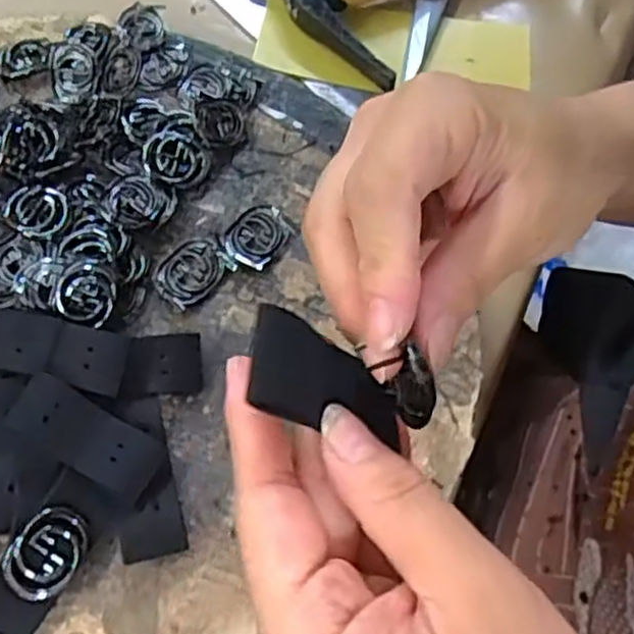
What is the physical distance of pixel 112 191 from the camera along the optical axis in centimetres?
35.4

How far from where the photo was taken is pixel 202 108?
1.237 feet

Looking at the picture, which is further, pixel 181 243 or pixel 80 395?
pixel 181 243

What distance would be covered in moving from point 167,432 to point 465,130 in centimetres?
18.5

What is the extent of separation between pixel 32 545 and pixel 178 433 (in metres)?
0.070

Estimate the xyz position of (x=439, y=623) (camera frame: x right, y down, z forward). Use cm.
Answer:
(2.5, 6.5, 17.8)

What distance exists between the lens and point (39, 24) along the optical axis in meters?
0.403

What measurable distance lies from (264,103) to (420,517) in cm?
26.8

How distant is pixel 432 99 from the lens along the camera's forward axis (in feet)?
0.679

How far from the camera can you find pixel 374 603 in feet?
0.602

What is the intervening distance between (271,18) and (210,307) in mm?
193

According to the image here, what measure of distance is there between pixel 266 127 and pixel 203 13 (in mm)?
107

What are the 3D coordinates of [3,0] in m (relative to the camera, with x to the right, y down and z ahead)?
(-0.195, -0.197, 0.439)

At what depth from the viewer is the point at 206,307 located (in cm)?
34.8

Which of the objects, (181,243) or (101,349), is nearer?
(101,349)

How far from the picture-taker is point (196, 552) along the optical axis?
0.309m

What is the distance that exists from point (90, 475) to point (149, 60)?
0.222m

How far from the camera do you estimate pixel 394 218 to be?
194 millimetres

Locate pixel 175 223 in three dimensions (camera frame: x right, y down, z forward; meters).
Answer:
(-0.070, -0.047, 0.363)

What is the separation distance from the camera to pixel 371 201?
19.4 cm
